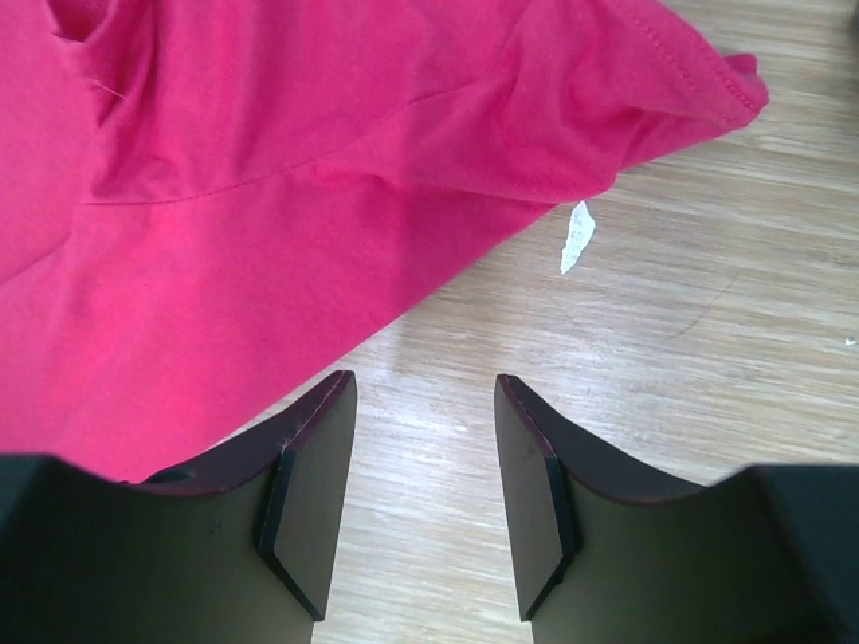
(1) What forward advance puts the fingertips level with the small white scrap near (583, 224)?
1) 422 millimeters 2) 247 millimeters 3) 84 millimeters 4) 144 millimeters
Solution: 3
(2) How far to go forward till I'm level with the t-shirt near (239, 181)?
1) 99 millimeters 2) 69 millimeters
Solution: 1
(3) Would the gripper have to move left or right to meet the small white scrap near (583, 224)?
1) left 2) right
Solution: 2
